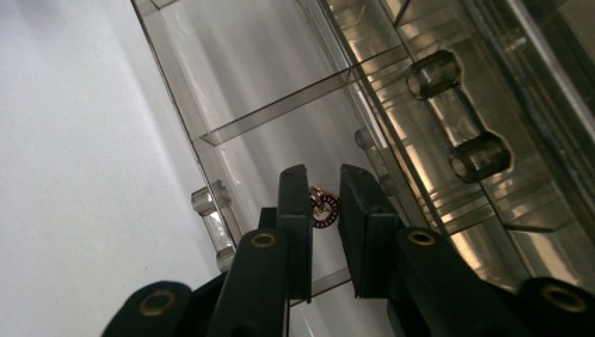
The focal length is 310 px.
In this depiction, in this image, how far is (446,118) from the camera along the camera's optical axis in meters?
0.081

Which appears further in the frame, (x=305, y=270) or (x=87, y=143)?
(x=87, y=143)

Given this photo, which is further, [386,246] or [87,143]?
[87,143]

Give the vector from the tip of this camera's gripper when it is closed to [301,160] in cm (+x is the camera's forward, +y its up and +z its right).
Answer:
(5.5, 1.1, -0.7)

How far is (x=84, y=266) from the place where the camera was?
0.160 metres

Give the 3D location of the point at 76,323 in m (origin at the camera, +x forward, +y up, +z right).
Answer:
(0.156, -0.080, -0.114)

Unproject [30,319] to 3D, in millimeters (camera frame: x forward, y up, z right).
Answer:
(157, -78, -138)

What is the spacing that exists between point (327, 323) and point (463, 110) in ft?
0.413

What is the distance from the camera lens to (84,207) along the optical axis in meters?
0.163

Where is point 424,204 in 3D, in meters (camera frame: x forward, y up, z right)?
(0.133, -0.016, 0.056)

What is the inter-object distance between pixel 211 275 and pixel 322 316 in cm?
6.1

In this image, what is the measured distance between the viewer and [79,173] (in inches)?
6.50

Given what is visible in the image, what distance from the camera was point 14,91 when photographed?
170 mm

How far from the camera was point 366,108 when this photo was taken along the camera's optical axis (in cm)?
17.0

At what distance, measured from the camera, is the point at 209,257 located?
0.161 m

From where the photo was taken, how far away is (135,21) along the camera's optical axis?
0.582 feet

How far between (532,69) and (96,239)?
0.635 ft

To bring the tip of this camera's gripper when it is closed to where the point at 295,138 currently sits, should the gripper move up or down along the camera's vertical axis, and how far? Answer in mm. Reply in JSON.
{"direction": "up", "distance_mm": 23}

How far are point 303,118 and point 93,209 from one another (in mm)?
124

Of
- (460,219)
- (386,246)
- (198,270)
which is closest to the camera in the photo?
(386,246)

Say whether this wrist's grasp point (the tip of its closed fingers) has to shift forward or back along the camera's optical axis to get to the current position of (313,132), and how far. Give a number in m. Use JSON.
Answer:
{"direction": "forward", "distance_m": 0.056}

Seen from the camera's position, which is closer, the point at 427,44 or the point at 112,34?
the point at 427,44

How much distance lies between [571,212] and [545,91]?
27mm

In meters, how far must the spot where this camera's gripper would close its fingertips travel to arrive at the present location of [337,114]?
0.069

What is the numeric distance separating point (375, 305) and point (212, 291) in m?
0.119

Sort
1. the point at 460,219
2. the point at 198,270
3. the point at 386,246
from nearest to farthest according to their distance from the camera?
the point at 386,246 < the point at 460,219 < the point at 198,270

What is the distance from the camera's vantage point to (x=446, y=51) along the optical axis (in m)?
0.079
